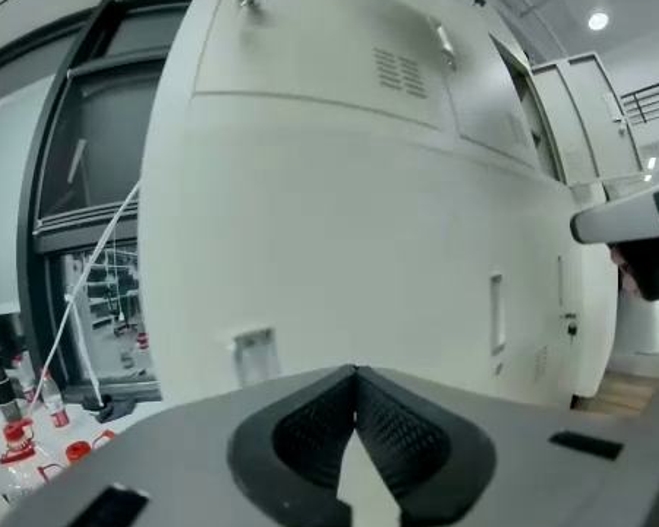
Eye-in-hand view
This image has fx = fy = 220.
1. Which one is less deep in the scene, pixel 405,140 or pixel 244,308?
pixel 244,308
2. What is the distance between the camera and pixel 485,259? Use cm. Digits only.
23.5
3. Find the depth of pixel 364,167. Use cm. Digits only.
18.3
4. Tell me the distance from the viewpoint to pixel 211,310. Use cm. Digits only.
14.2
